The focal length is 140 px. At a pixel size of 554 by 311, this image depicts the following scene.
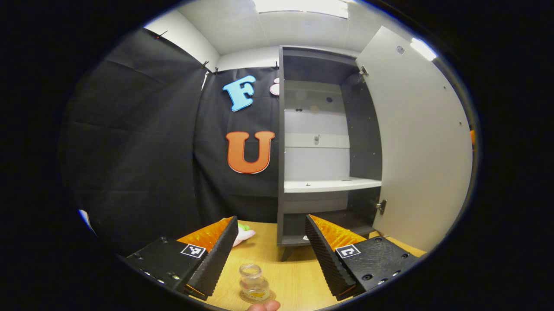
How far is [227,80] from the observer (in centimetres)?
90.4

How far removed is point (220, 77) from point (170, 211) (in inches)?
46.22

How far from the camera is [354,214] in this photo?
49.2 cm

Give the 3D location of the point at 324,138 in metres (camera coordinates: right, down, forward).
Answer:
(0.233, -0.097, 0.617)

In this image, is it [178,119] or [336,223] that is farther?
[178,119]

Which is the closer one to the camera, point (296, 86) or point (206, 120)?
point (296, 86)

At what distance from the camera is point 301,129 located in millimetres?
623

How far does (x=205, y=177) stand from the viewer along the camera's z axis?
0.824 metres

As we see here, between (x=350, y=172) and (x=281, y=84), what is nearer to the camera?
(x=281, y=84)

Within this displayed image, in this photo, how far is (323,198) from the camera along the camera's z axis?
59.1 centimetres

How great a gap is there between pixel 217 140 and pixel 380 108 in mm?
882

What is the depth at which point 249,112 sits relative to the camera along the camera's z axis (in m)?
0.868

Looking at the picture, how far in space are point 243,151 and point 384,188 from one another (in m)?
0.747

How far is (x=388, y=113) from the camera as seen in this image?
30.5 cm

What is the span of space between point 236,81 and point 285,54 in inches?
24.98

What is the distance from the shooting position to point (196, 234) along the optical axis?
8.8 centimetres

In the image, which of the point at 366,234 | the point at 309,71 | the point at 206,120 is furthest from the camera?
the point at 206,120

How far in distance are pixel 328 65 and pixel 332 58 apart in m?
0.049

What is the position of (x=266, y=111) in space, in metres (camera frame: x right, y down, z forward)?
(-0.058, -0.338, 0.862)

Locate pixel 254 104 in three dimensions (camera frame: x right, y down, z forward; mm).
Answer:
(-140, -402, 877)

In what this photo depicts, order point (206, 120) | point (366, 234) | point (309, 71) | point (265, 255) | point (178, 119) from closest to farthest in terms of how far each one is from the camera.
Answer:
point (366, 234) → point (265, 255) → point (309, 71) → point (178, 119) → point (206, 120)

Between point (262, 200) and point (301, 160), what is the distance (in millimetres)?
383

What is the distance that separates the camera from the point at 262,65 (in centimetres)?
100.6
